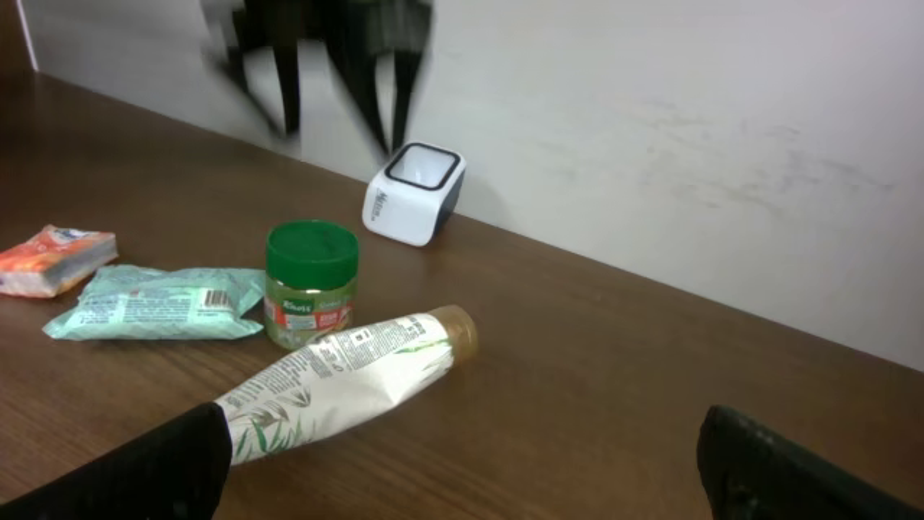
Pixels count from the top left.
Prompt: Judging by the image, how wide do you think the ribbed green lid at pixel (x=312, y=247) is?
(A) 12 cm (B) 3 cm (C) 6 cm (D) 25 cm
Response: (C)

